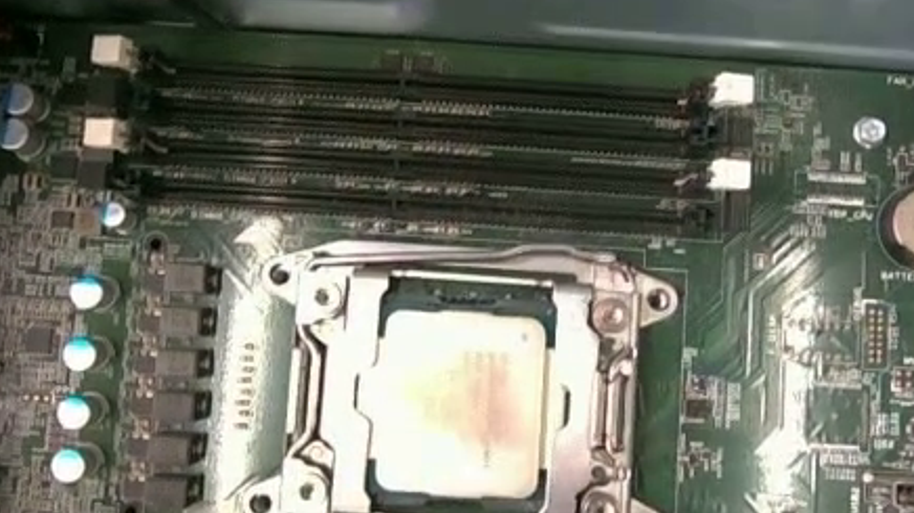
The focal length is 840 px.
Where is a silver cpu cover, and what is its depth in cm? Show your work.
Location: (468, 375)
Endpoints: (293, 394), (634, 410)
Size in pixels = √((634 - 293)² + (410 - 394)²) = 341 px
True size ≈ 8.2 cm
Depth = focal length × true size / size in pixels = 840 × 8.2 / 341 = 20.2 cm
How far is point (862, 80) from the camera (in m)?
0.212
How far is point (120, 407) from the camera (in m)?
0.204
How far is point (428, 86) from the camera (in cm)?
20.8
